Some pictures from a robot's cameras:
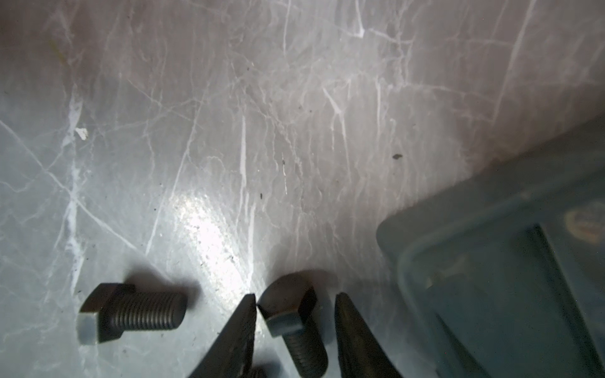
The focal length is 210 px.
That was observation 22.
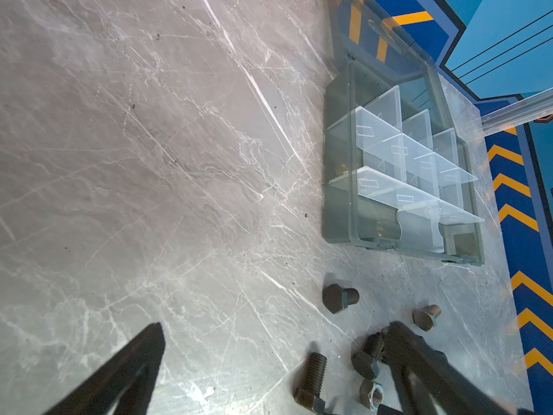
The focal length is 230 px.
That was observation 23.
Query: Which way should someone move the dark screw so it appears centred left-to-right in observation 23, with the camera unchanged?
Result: left
